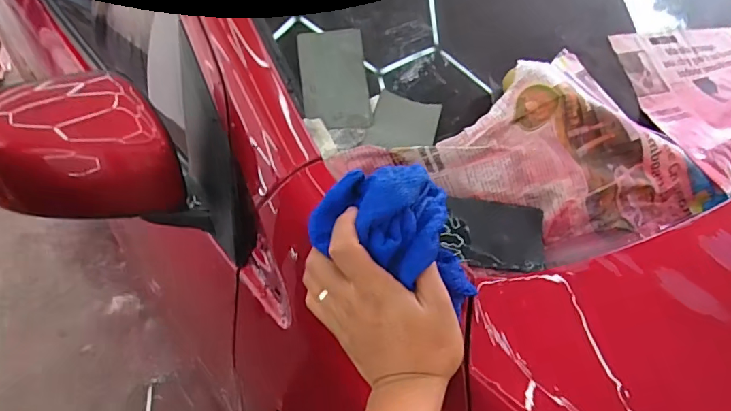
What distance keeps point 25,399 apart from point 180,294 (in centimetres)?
55.1

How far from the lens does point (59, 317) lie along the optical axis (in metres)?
1.671

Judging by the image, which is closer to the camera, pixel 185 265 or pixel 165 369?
pixel 165 369

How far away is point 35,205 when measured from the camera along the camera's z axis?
58.0cm

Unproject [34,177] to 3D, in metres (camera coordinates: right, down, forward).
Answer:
(-0.402, -0.034, 0.575)

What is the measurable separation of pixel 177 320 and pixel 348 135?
1539 millimetres

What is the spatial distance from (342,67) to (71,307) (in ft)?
5.374

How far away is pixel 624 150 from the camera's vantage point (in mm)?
525

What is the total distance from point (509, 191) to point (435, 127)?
0.105 metres

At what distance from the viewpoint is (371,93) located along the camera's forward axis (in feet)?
1.756

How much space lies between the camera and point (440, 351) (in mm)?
358

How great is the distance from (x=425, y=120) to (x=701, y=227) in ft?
1.029

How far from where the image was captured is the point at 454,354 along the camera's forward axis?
365 mm

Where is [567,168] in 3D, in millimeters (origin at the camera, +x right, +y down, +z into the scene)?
(211, -39, 493)

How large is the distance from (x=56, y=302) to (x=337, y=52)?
1641mm

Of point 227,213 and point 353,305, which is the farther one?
point 227,213

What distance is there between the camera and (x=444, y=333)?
1.189 feet

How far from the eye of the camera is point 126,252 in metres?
1.731

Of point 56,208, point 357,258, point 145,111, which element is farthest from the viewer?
point 56,208

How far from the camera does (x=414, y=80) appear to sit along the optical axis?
21.74 inches

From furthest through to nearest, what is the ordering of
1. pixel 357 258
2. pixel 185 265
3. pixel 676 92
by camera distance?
pixel 185 265 > pixel 676 92 > pixel 357 258

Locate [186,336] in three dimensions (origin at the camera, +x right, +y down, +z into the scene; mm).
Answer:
(-683, 501, 1809)

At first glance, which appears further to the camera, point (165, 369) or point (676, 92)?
point (165, 369)
